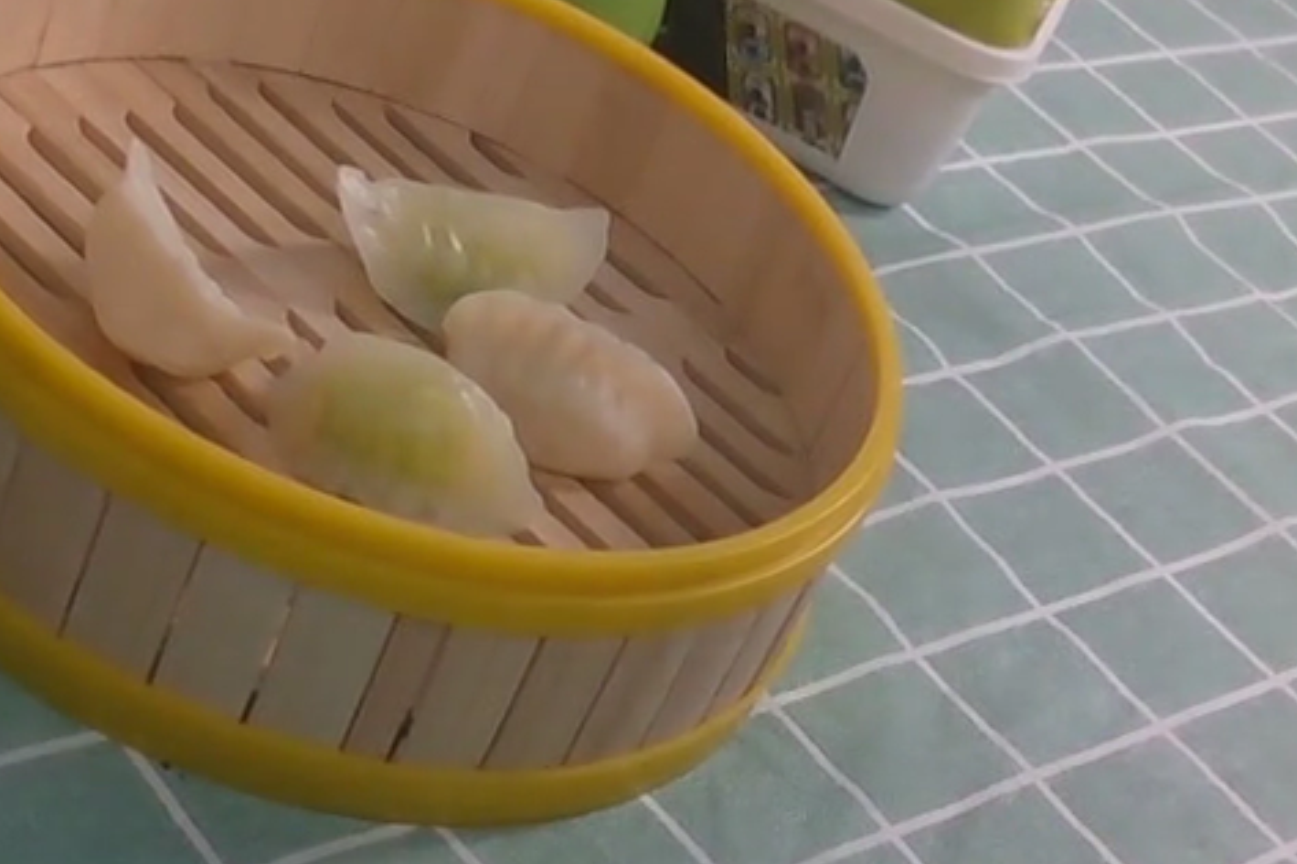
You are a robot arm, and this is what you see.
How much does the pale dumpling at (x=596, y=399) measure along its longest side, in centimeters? 5.6 cm end to end.
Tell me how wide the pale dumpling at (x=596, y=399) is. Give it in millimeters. About 30 mm.
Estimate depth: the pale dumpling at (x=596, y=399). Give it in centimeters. 50.7 cm, roughly.
